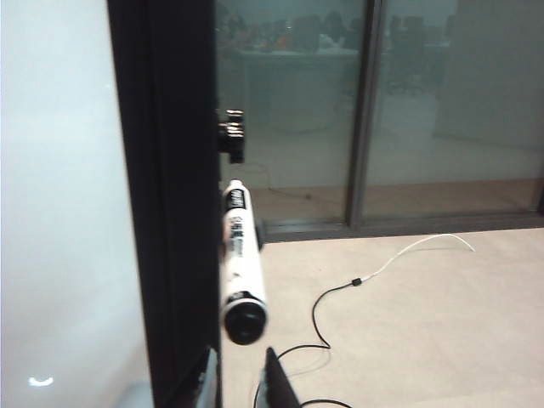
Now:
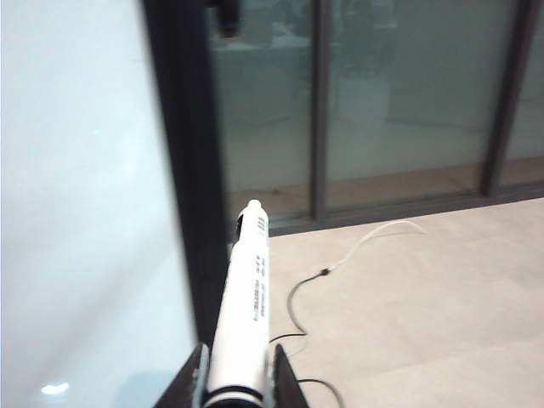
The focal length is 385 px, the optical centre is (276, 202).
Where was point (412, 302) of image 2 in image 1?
[457, 324]
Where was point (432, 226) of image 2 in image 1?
[481, 244]
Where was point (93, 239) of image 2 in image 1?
out of view
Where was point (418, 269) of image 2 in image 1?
[464, 289]
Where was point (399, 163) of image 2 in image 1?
[447, 171]
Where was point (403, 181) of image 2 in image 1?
[450, 191]
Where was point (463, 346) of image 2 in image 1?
[517, 380]
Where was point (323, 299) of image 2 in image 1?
[352, 311]
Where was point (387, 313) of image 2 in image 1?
[426, 334]
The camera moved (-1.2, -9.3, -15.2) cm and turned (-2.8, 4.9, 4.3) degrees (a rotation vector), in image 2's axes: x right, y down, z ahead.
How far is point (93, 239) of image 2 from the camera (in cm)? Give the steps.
Match in image 1: out of view, so can't triangulate
Depth: about 26.9 cm
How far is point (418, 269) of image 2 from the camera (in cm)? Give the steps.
Match in image 1: (464, 289)
Lens distortion: small
With the camera's turn undone = (464, 289) rotated by (2.8, -4.9, -4.3) degrees = (428, 254)
Parallax in y = 254 - 269 = -15 px
Pixels from centre = 254 - 202 = 52 px
Depth = (focal length * move down - pixels from centre * move ahead) / parallax = (385 * (-9.3) - 52 * (-15.2)) / (-15) = (-3580.5 - (-790.4)) / (-15) = -2790.1 / (-15) = 186.0 cm
